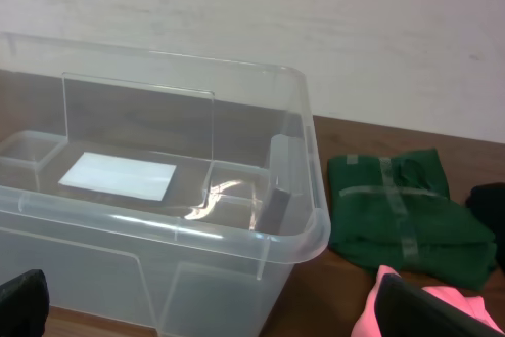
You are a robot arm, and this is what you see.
Prompt: How far left or right should I steer the arm to line up with the black garment at pixel (504, 205) in millimetres?
Response: right: 326 mm

Prompt: How far left or right should I steer the arm to line up with the container at pixel (106, 165) in millimetres?
Response: left: 137 mm

Prompt: How far left or right should I steer the arm to line up with the teal garment at pixel (454, 247) in millimetres?
Response: right: 220 mm

Prompt: How far is the container at pixel (106, 165) beyond where the jaws currently end, along the gripper axis in millimetres?
Response: 320 mm

